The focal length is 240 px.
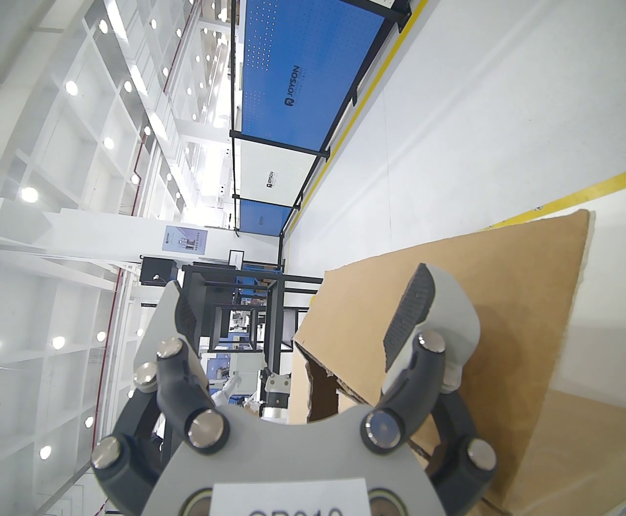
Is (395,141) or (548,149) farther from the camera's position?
(395,141)

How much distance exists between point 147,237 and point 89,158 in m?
1.82

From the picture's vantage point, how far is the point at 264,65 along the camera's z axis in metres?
1.82

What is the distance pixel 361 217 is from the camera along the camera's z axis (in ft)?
6.26

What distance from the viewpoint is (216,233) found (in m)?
3.88

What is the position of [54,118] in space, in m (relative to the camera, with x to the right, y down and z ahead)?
(-3.555, -2.092, 3.022)

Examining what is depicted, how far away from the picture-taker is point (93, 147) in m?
3.80

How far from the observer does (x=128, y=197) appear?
16.157ft

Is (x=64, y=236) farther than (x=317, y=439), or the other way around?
(x=64, y=236)

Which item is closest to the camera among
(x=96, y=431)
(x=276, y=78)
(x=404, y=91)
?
(x=404, y=91)

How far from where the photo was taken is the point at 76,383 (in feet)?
13.61

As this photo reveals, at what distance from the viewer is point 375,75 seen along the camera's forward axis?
6.026ft

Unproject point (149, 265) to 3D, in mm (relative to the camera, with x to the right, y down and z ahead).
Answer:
(-2501, 30, 3771)

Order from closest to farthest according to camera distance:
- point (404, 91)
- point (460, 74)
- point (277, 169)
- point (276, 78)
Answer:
point (460, 74)
point (404, 91)
point (276, 78)
point (277, 169)

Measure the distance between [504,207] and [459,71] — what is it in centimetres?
73.5

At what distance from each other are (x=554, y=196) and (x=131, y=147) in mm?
6389

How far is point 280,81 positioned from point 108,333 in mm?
5655

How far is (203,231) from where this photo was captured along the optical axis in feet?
12.58

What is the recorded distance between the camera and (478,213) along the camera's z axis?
91.9 centimetres

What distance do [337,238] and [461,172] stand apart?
1.39 metres

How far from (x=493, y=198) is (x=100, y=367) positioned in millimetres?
6675

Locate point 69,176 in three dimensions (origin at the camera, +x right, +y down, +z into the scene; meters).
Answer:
(-3.817, -1.436, 3.607)

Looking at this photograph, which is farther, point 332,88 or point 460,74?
point 332,88
